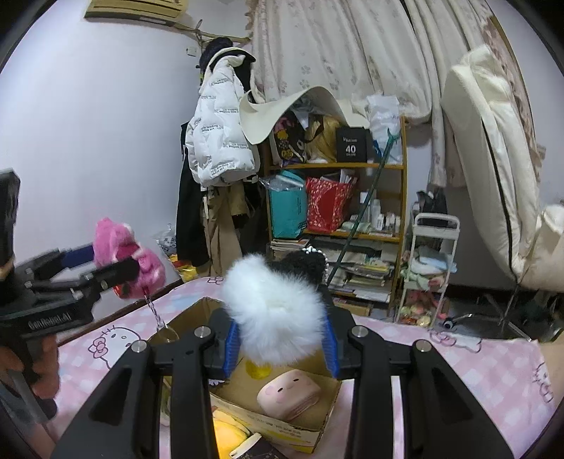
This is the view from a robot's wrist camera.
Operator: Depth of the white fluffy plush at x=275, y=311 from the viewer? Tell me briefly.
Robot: Estimated at 8.2 centimetres.
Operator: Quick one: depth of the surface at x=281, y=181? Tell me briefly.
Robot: Depth: 102.0 centimetres.
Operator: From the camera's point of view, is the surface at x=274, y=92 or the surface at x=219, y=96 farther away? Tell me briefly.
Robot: That would be the surface at x=274, y=92.
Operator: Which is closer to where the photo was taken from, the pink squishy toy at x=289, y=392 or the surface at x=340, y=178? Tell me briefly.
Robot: That's the pink squishy toy at x=289, y=392.
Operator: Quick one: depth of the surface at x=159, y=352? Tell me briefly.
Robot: Roughly 6.6 centimetres from the viewpoint.
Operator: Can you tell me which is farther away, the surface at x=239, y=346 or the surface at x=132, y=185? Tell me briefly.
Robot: the surface at x=132, y=185
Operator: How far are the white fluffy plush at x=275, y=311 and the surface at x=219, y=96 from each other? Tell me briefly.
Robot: About 107.5 centimetres, straight-line.
